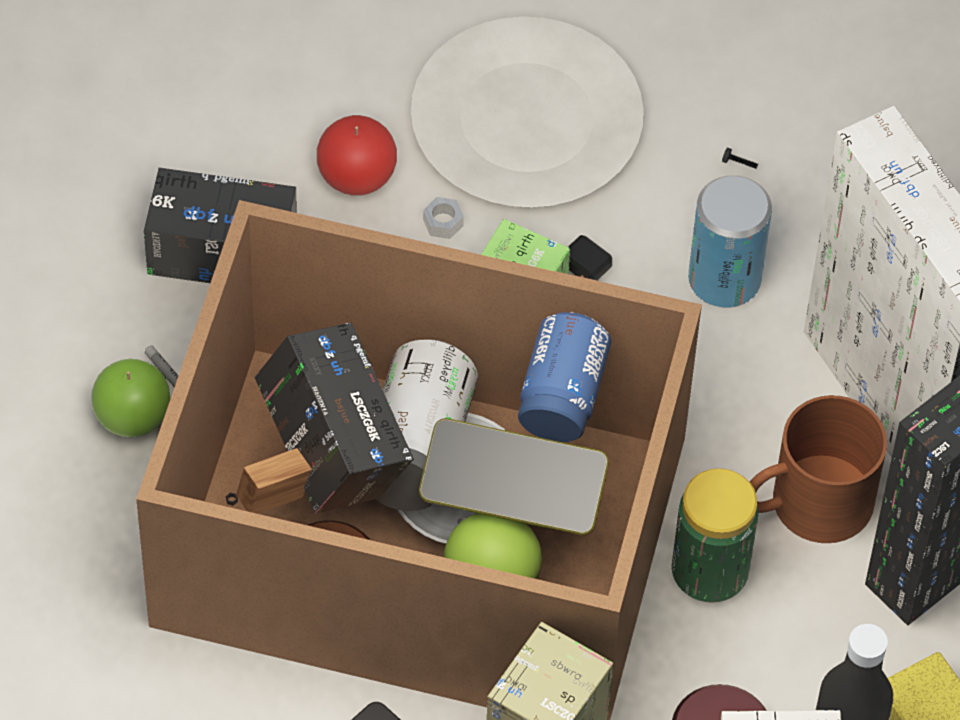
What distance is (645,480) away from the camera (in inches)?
131.16

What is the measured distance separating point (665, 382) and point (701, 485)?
11.8cm

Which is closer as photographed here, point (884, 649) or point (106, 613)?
point (884, 649)

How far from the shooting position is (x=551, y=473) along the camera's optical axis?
11.191ft

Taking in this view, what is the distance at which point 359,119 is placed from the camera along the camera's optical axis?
12.149ft

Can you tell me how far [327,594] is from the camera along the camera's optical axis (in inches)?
132.57

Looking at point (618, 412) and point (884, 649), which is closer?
point (884, 649)

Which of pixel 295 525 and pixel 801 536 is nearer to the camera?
pixel 295 525

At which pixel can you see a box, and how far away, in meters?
(334, 416), 3.365 meters

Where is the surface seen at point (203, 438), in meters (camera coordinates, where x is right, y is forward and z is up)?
(-0.234, 3.485, -0.067)

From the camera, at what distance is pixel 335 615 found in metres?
3.395

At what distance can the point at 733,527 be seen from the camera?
341.9 cm

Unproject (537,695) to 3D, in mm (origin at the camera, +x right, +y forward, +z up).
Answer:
(46, 3266, -266)

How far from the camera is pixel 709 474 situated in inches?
135.62

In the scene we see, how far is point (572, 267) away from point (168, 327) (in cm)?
36.5

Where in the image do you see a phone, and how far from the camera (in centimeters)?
(514, 476), 341.3 centimeters

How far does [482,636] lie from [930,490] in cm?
38.3

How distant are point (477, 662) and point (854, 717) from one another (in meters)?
0.320

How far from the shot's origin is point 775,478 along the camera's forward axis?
3560 mm
